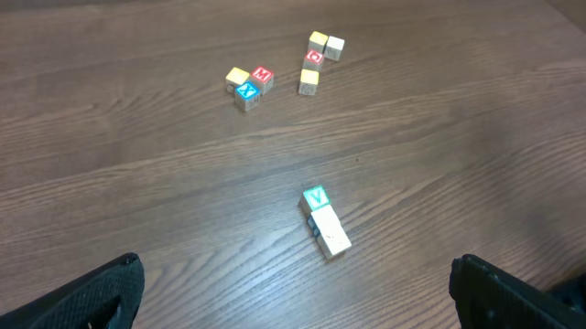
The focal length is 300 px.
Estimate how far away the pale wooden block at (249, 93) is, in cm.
48.9
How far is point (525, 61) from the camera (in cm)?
66.8
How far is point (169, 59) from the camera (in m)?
0.524
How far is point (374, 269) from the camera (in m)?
0.396
